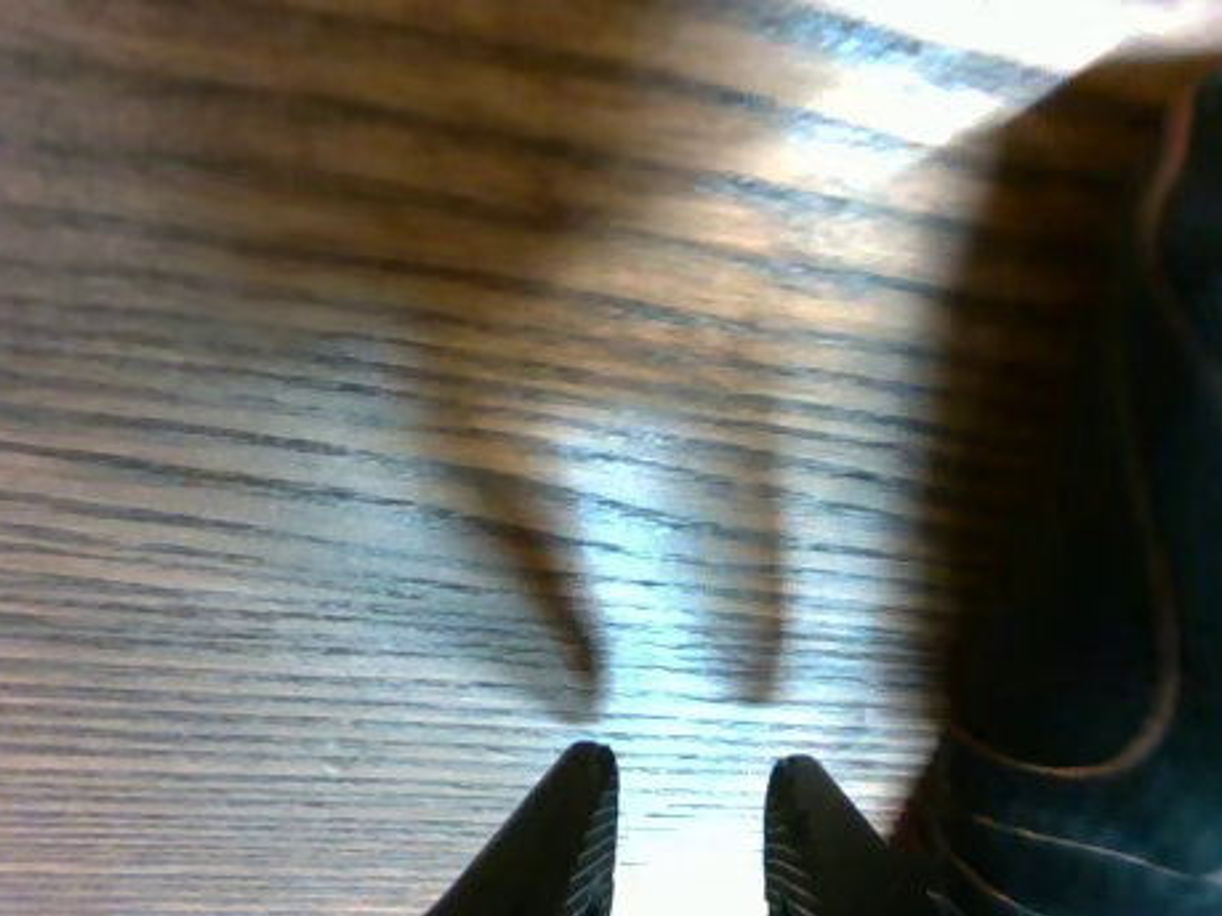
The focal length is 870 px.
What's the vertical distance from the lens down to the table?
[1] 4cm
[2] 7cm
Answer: 2
